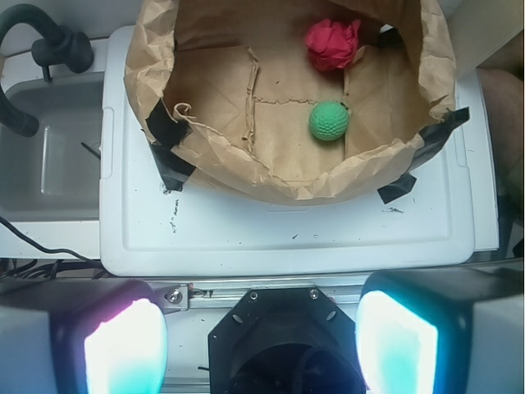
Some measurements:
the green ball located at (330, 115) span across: 39 mm
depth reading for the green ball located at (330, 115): 262 mm
